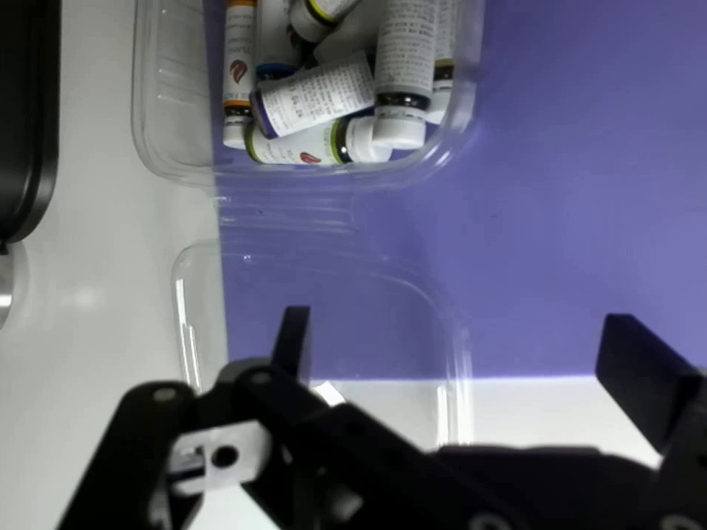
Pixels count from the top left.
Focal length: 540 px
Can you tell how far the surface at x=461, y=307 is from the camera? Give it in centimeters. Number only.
24.7
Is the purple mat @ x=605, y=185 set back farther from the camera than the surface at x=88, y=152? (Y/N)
N
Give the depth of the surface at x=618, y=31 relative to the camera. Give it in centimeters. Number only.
21.4
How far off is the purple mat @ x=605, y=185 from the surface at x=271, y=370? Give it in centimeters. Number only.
16.3
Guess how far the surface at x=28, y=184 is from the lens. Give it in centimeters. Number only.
42.8
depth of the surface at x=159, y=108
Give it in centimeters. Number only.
36.4
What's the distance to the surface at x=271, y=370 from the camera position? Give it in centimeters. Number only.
11.9
